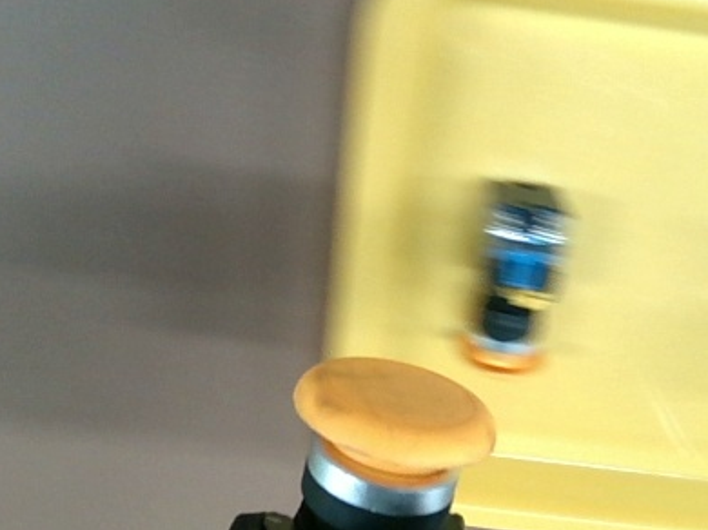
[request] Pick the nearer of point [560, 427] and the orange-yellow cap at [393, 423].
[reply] The orange-yellow cap at [393, 423].
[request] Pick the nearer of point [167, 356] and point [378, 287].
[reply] Point [378, 287].
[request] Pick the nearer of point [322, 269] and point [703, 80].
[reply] Point [703, 80].
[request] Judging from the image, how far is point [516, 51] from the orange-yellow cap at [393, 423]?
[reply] About 189 millimetres.
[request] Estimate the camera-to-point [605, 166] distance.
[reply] About 284 millimetres.
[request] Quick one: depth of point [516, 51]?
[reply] About 269 millimetres.
